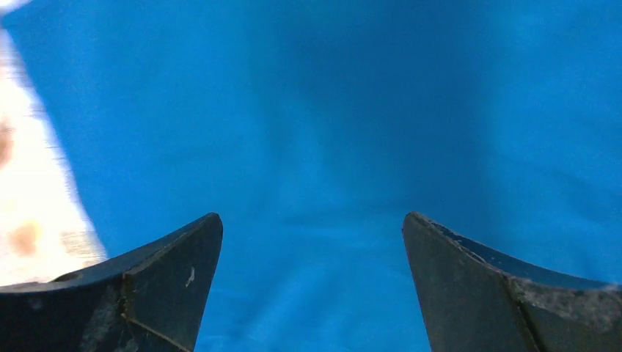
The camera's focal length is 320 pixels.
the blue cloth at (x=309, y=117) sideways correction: Left by 0.2cm
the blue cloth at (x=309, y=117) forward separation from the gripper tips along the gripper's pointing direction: 10.1cm
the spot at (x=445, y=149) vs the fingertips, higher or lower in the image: Higher
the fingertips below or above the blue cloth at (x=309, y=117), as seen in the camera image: Below
